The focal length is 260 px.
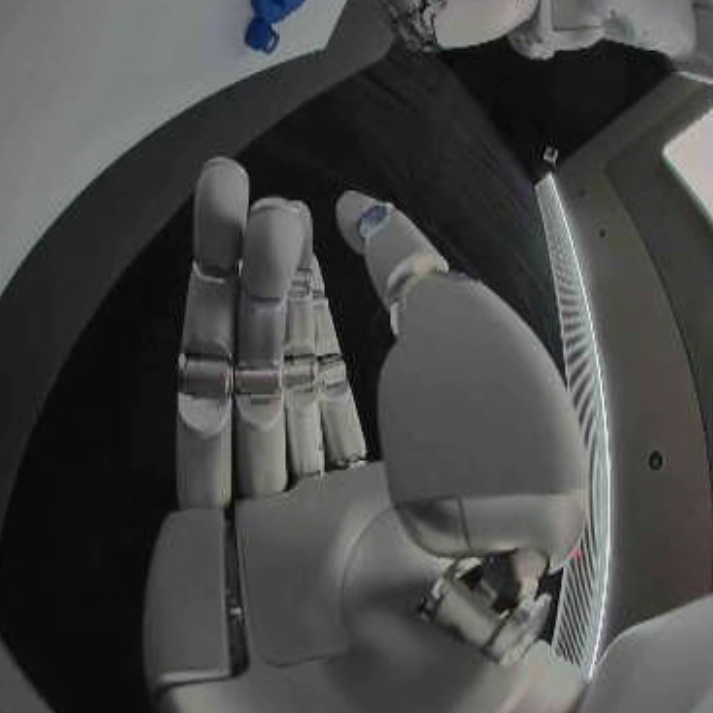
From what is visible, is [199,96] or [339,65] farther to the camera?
[339,65]

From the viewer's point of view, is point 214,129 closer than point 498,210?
Yes

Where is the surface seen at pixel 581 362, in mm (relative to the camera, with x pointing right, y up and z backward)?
(1524, -83, -1391)

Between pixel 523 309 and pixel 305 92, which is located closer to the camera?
pixel 305 92

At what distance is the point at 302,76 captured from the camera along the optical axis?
26.6 centimetres

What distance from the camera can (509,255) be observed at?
1320mm

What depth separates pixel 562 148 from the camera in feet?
5.985

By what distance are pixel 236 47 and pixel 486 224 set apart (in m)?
1.439

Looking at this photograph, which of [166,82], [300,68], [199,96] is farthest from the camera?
[300,68]

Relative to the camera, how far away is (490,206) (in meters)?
1.336

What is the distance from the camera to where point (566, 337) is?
156.1cm

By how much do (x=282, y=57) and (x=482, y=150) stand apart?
76.14 inches

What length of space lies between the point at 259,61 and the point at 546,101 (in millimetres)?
2887

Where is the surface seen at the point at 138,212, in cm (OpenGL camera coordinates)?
(-17.7, 8.6, -15.5)

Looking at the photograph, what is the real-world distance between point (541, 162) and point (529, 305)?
73.16 inches

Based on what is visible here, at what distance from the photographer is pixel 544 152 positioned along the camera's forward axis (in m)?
1.943

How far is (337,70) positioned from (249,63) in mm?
304

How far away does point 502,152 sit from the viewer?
5.944ft

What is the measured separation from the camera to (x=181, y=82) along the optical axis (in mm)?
104

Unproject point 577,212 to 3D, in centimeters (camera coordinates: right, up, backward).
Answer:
(198.2, 96.4, -167.0)

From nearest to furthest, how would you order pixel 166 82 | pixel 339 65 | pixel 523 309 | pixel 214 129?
1. pixel 166 82
2. pixel 214 129
3. pixel 339 65
4. pixel 523 309

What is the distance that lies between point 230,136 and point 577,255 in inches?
96.05

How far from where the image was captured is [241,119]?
0.712 feet
